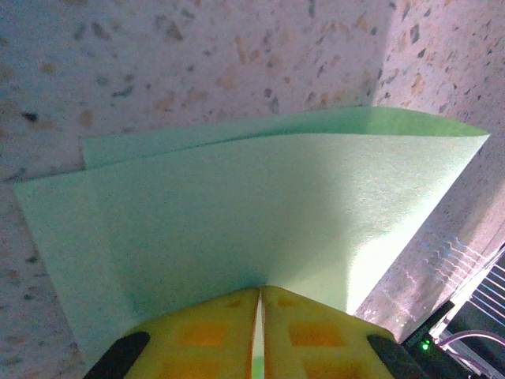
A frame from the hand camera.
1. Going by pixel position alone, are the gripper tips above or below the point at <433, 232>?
below
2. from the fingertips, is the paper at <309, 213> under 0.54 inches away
no
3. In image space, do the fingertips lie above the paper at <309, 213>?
no
